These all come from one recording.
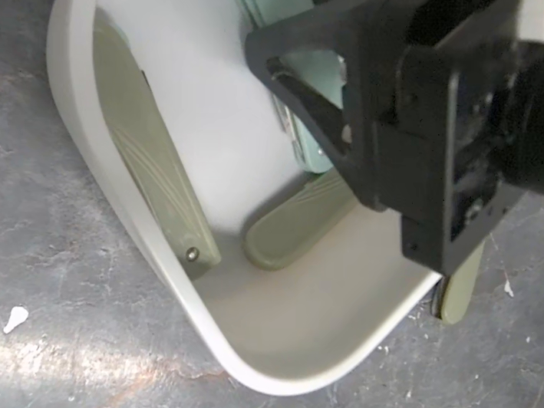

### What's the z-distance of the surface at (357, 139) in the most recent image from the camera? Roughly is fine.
In camera coordinates, the surface at (357, 139) in the most recent image has a depth of 16 centimetres.

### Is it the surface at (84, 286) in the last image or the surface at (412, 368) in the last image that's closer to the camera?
The nearer to the camera, of the surface at (84, 286) in the last image and the surface at (412, 368) in the last image, is the surface at (84, 286) in the last image.

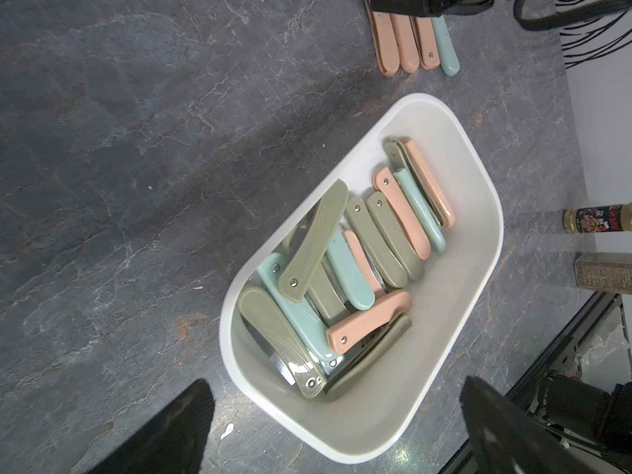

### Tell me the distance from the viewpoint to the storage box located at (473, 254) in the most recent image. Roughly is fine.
The estimated depth of the storage box located at (473, 254) in the most recent image from the camera is 26 centimetres.

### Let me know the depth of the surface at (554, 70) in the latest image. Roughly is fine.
From the lens, the surface at (554, 70) in the latest image is about 40 centimetres away.

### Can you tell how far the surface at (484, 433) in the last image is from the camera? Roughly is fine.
In camera coordinates, the surface at (484, 433) in the last image has a depth of 8 centimetres.

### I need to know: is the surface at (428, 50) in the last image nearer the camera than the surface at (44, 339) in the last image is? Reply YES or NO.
NO

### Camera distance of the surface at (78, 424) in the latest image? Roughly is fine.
The range from the camera to the surface at (78, 424) in the latest image is 17 centimetres.

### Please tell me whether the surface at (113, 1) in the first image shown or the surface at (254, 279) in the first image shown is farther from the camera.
Checking the surface at (113, 1) in the first image shown against the surface at (254, 279) in the first image shown, the farther from the camera turns out to be the surface at (254, 279) in the first image shown.

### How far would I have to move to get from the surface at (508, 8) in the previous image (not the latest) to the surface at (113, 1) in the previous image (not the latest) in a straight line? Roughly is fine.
As the crow flies, the surface at (508, 8) in the previous image (not the latest) to the surface at (113, 1) in the previous image (not the latest) is 12 centimetres.

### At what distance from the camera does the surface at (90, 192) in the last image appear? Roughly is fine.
The z-distance from the camera to the surface at (90, 192) in the last image is 18 centimetres.

